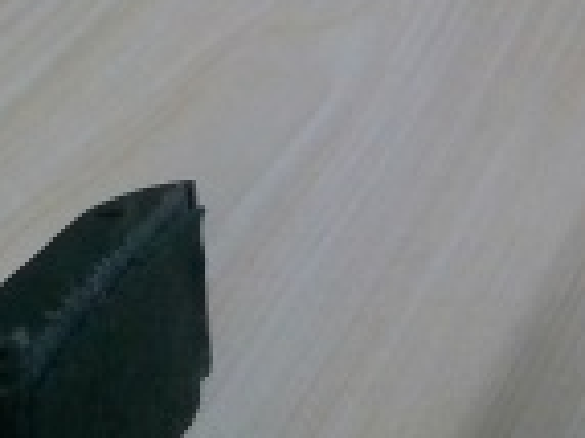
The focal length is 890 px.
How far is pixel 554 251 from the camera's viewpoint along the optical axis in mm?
186

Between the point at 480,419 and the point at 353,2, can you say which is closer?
the point at 480,419

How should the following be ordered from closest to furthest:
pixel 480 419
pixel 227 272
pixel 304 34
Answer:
pixel 480 419 → pixel 227 272 → pixel 304 34

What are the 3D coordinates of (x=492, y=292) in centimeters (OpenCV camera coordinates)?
(4.2, 1.5, 18.3)

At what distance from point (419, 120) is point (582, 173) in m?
0.040

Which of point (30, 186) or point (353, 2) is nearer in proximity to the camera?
point (30, 186)

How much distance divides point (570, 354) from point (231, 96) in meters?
0.098

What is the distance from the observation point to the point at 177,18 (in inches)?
8.95

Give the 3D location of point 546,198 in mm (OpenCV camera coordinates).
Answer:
(57, -5, 194)

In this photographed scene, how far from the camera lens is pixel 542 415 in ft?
0.557

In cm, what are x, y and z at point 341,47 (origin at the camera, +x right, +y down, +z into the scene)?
(1.3, -4.2, 21.9)

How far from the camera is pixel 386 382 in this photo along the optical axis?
0.176 metres

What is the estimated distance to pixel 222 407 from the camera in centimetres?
17.7

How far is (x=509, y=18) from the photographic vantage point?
220mm

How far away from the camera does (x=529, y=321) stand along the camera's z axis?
179mm

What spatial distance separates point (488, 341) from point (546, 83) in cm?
6.9

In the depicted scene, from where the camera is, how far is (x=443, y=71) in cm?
21.3

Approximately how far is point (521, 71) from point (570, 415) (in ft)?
0.283

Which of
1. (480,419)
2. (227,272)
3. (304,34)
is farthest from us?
(304,34)

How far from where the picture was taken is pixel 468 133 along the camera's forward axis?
8.03 inches

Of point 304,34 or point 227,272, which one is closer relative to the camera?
point 227,272

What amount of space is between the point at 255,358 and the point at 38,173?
0.215ft
